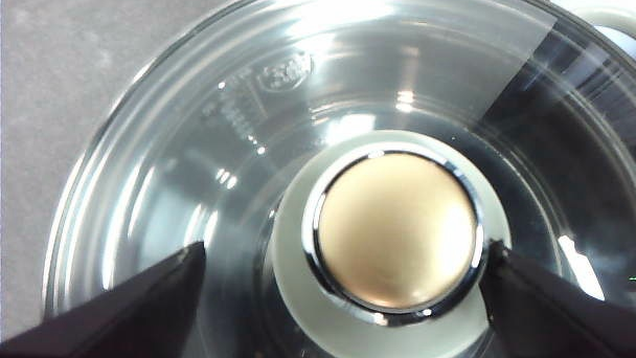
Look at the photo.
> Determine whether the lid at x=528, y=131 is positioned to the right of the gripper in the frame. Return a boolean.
true
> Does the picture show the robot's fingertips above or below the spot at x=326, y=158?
below
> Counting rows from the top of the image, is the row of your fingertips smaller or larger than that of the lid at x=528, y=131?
larger
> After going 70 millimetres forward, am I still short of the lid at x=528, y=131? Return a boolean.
true
